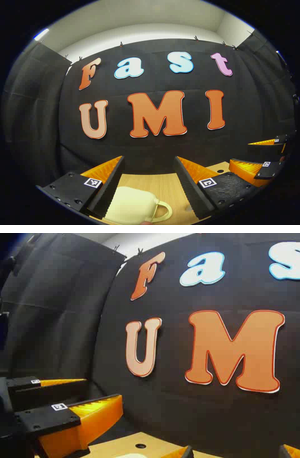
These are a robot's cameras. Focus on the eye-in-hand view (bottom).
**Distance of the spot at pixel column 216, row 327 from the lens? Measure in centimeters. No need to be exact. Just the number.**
60

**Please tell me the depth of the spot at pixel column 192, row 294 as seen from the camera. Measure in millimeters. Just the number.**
703

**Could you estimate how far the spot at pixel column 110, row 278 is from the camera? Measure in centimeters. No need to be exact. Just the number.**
113

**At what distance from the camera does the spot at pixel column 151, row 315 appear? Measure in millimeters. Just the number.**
851

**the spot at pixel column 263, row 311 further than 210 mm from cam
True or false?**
true

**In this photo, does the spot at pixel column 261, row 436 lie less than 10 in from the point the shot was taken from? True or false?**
false

